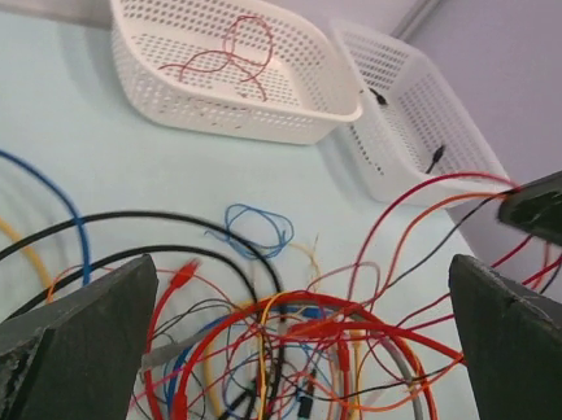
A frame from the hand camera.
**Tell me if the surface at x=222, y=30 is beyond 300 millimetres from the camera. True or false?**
True

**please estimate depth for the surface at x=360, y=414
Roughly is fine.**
The surface at x=360, y=414 sits 52 centimetres from the camera.

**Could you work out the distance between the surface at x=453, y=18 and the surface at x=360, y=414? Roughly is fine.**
The Euclidean distance from the surface at x=453, y=18 to the surface at x=360, y=414 measures 72 centimetres.

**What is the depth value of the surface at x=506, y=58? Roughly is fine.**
From where the picture was taken, the surface at x=506, y=58 is about 84 centimetres away.

